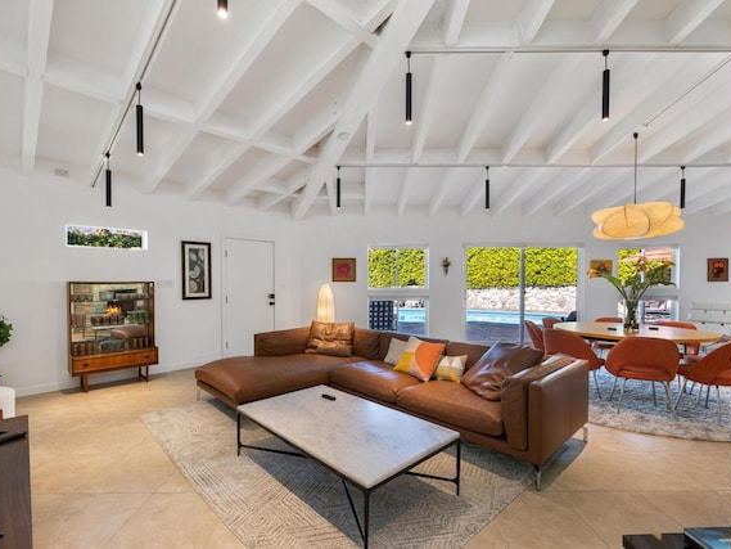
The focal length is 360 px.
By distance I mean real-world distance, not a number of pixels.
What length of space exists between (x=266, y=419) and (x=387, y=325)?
4564 mm

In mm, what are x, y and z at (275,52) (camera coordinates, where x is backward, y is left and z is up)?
(-2810, 707, 1741)

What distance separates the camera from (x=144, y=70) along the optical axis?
2560 mm

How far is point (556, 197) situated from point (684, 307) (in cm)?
342

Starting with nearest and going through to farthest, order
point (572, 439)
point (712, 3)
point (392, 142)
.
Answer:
point (712, 3)
point (572, 439)
point (392, 142)

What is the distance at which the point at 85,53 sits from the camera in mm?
2617

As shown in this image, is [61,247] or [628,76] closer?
[628,76]

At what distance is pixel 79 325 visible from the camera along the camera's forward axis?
425 cm

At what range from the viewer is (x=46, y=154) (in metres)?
4.03

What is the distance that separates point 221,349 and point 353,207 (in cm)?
333

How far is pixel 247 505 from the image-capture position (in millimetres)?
2161

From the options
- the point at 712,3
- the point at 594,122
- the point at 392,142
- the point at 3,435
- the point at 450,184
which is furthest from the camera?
the point at 450,184

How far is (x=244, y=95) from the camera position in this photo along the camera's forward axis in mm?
3331

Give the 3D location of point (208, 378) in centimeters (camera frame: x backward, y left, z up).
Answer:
(-362, 159, -106)

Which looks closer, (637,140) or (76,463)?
(76,463)

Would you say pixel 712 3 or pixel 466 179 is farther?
pixel 466 179

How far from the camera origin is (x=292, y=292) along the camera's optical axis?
21.6 feet

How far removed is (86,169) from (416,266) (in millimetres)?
5233

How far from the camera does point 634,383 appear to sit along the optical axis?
4625 mm

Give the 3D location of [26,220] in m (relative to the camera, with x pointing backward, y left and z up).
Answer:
(-4.00, 3.85, 0.61)

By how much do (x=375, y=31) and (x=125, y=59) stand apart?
192cm

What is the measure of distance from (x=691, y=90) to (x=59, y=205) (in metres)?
6.92

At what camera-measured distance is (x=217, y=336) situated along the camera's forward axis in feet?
18.4
